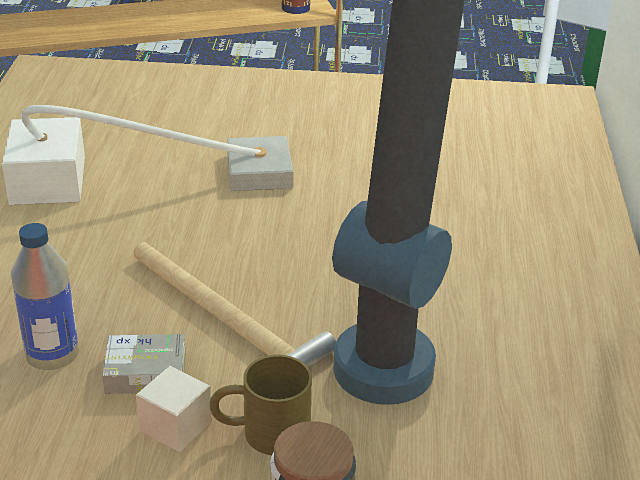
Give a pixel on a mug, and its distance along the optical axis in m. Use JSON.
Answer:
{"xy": [266, 411], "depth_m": 1.137}

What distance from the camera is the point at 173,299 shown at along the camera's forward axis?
1.385 metres

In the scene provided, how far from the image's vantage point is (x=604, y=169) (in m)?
1.665

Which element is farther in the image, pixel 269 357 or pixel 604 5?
pixel 604 5

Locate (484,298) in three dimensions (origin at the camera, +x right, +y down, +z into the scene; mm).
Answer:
(210, 75, 1401)

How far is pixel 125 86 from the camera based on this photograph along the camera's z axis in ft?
6.061

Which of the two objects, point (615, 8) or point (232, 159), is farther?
point (615, 8)

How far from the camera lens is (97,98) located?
71.30 inches

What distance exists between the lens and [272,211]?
5.090 ft

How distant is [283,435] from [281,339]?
248 mm

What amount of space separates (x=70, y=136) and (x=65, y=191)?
83 mm

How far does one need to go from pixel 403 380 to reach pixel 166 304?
13.12 inches

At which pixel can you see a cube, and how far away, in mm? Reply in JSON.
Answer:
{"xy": [174, 408], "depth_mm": 1147}

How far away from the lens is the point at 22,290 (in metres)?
1.209

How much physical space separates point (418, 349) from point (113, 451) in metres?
0.360

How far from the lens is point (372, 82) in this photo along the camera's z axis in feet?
6.167

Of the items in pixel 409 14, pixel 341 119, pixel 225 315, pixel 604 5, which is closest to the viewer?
pixel 409 14

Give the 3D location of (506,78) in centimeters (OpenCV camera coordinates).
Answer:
(64.9, -56.2, 382.2)

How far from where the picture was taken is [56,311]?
4.040 ft
